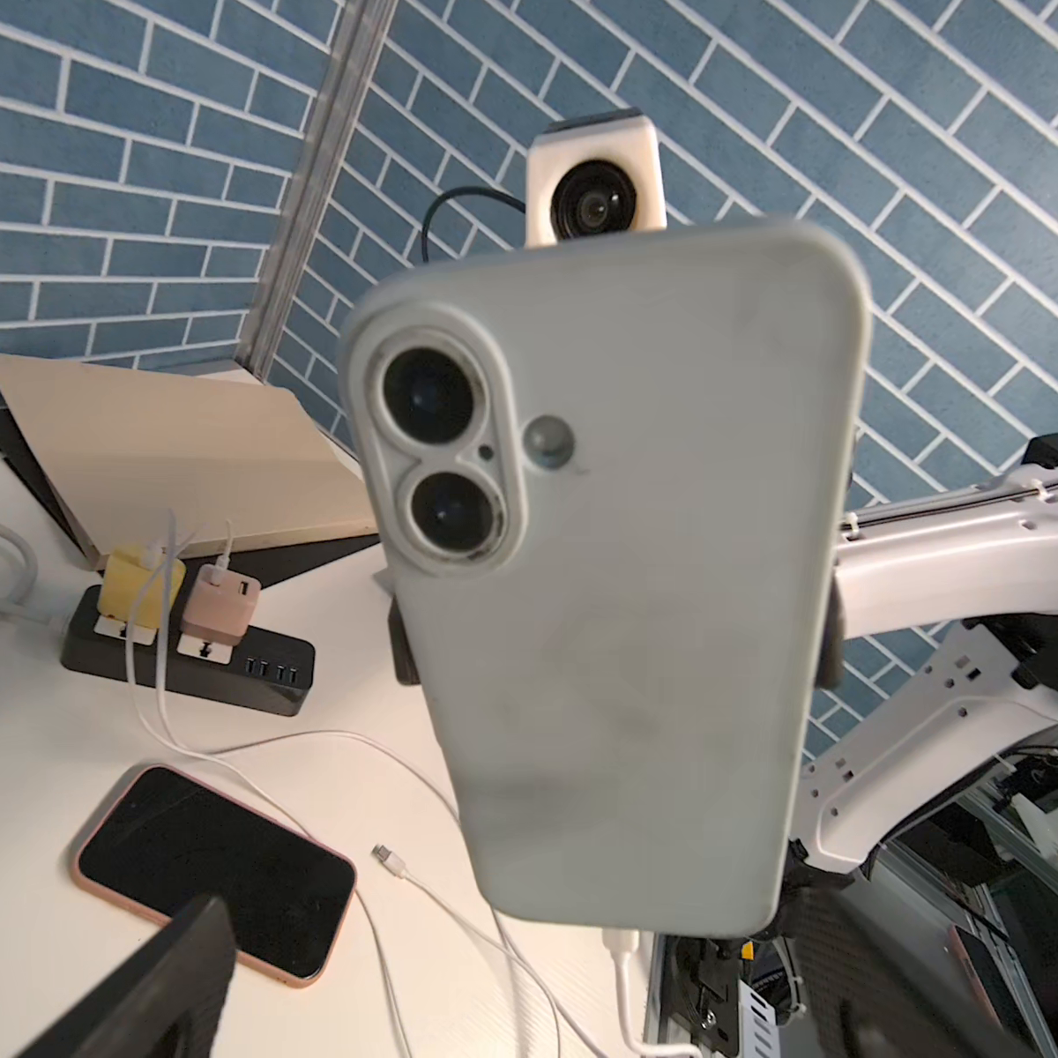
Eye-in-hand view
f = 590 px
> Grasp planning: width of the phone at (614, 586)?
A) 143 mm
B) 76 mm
B
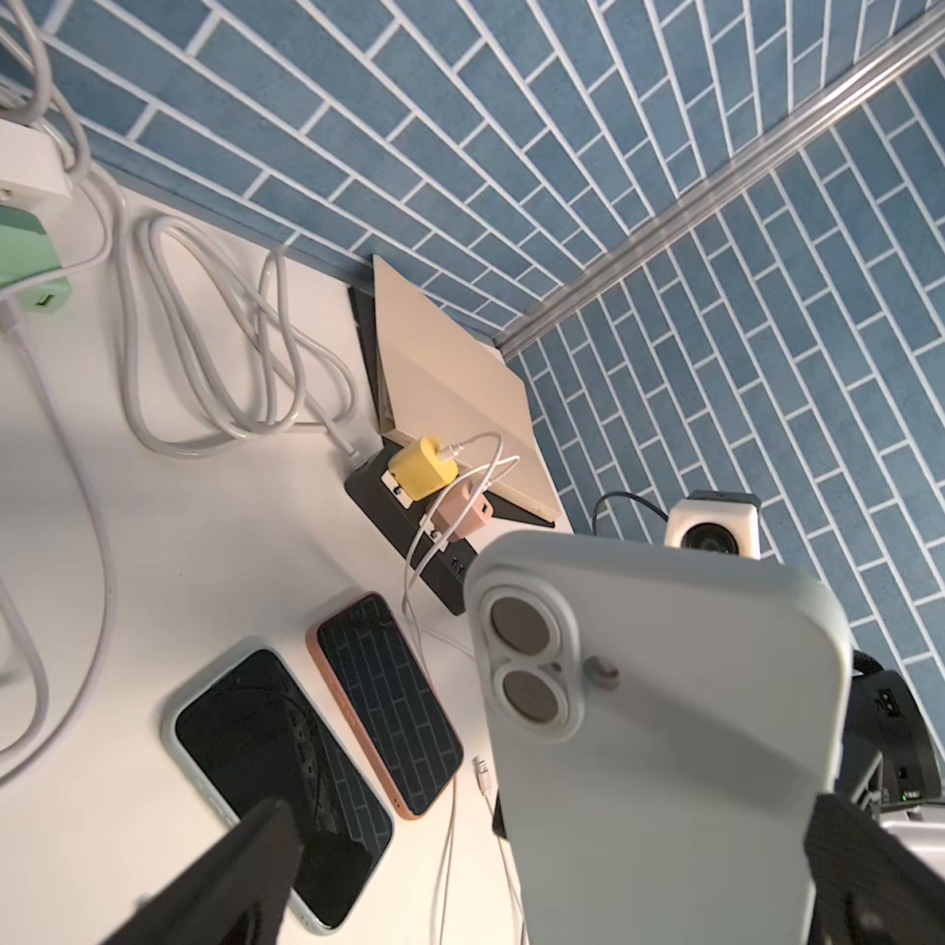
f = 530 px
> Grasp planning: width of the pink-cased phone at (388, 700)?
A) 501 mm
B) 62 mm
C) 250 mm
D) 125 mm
B
